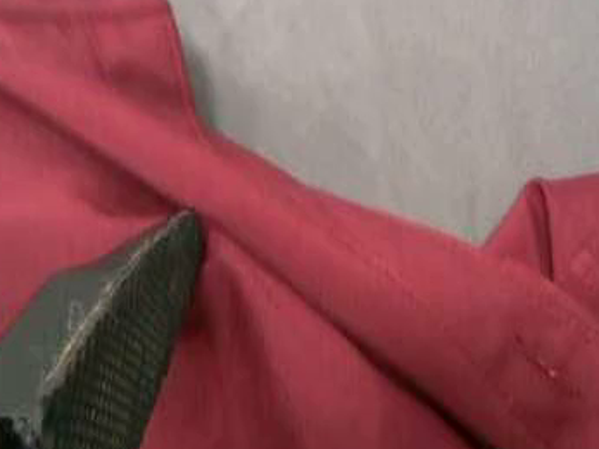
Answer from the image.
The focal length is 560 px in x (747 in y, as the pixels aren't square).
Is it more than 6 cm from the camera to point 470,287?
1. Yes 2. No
1. Yes
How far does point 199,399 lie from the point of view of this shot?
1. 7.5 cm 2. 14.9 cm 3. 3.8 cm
2. 14.9 cm
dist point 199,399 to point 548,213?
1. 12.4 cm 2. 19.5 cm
1. 12.4 cm
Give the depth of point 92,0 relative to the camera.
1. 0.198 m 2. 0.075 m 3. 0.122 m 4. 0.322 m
1. 0.198 m
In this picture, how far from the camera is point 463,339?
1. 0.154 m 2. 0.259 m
1. 0.154 m
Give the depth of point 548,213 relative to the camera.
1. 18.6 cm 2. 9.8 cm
1. 18.6 cm
